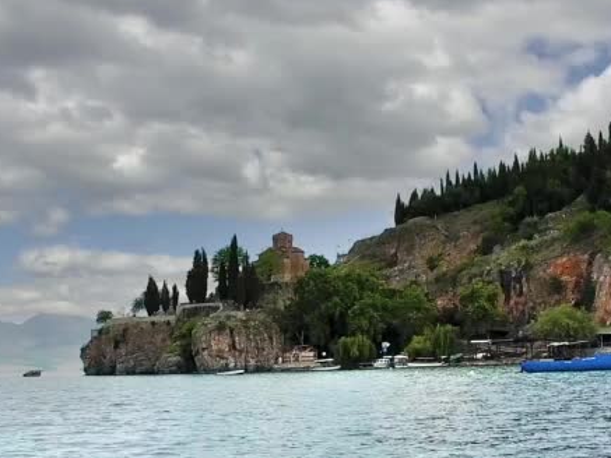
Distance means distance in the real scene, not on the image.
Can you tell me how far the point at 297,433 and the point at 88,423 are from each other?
736 inches

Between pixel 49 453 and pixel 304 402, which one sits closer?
pixel 49 453

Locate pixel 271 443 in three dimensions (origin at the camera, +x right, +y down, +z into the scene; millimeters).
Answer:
(-1515, 9709, 42009)

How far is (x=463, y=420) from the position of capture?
48111mm

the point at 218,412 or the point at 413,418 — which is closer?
the point at 413,418

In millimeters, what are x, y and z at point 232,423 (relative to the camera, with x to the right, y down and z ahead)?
(-4207, 11303, 53857)

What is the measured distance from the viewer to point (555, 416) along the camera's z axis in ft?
159

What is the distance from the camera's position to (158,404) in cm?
7595

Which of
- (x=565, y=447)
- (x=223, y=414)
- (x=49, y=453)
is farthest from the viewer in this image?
(x=223, y=414)

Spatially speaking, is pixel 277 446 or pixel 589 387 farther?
pixel 589 387

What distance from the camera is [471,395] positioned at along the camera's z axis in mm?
67037

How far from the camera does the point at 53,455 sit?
41377mm

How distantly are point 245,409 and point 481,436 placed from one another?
27006 mm

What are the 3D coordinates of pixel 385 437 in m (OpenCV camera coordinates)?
(3.61, 9.46, 41.90)

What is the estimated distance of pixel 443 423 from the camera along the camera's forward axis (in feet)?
155

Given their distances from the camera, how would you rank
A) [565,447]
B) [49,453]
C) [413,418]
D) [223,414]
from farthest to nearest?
[223,414] > [413,418] > [49,453] > [565,447]

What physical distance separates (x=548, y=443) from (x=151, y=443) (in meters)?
18.9

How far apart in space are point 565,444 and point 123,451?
19388 millimetres

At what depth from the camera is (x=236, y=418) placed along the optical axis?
189ft

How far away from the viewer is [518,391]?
2808 inches

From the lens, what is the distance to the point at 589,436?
38991 mm

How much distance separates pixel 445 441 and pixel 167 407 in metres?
36.1

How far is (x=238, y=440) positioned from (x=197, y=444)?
6.65 ft
